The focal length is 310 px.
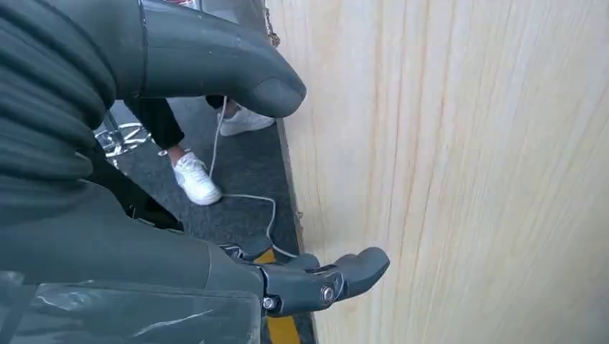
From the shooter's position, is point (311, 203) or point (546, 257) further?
point (546, 257)

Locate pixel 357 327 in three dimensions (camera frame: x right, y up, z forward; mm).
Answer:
(40, -117, 237)

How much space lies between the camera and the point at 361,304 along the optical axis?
223 mm

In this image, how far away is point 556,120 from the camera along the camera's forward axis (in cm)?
19.2

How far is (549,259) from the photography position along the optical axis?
300 mm

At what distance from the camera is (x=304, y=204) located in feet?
0.52

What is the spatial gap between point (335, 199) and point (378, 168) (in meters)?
0.03

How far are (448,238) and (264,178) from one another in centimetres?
83.3

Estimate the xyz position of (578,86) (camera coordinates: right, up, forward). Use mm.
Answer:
(161, 52, 181)

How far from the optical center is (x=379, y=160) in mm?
159

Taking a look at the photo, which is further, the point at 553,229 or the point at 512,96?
the point at 553,229

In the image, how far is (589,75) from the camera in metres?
0.18

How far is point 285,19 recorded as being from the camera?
110mm

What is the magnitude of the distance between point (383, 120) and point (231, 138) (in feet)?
3.48

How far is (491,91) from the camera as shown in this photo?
161 mm

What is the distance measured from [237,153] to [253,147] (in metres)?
0.06

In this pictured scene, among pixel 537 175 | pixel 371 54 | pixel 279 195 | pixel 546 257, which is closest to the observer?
pixel 371 54
